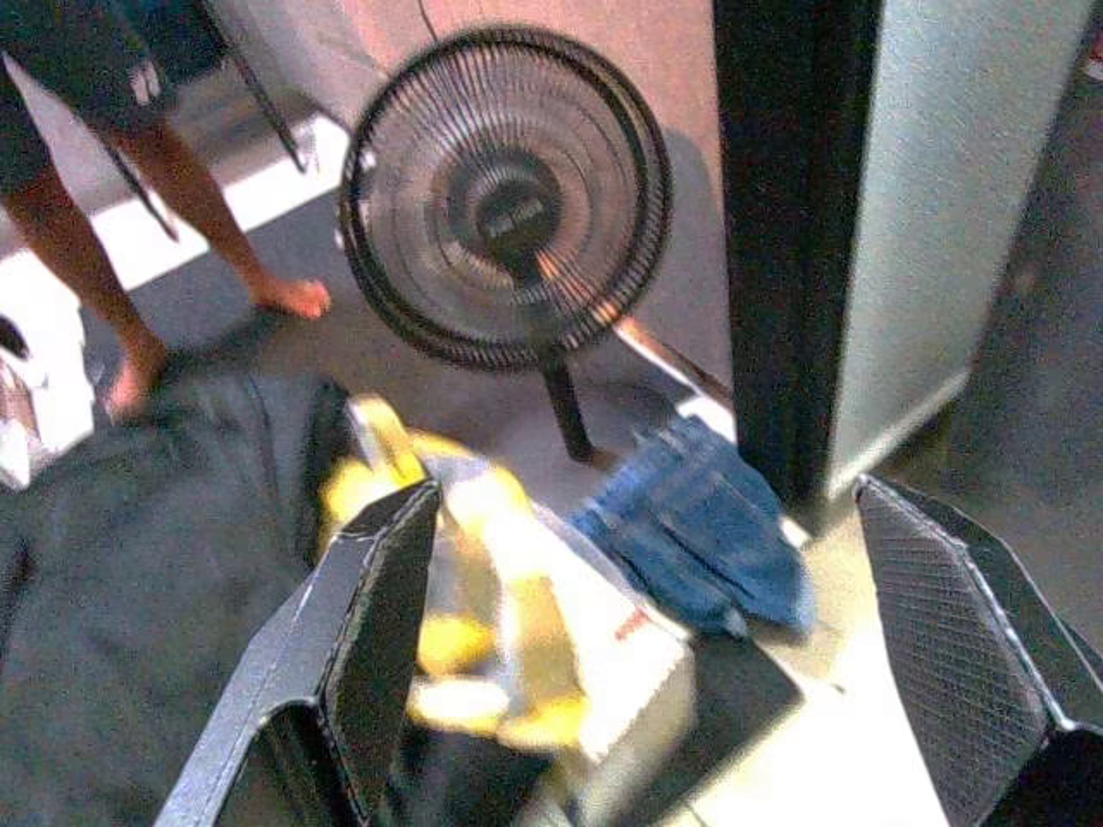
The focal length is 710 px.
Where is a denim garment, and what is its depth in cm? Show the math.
Position in the image: (690, 526)
Edge pixels: (626, 460), (807, 632)
Apparent size = √((807 - 626)² + (632 - 460)²) = 250 px
Actual size ≈ 31.0 cm
Depth = focal length × actual size / apparent size = 710 × 31.0 / 250 = 88.0 cm
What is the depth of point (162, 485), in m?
0.324
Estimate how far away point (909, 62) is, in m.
0.506
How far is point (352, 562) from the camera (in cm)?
8.6
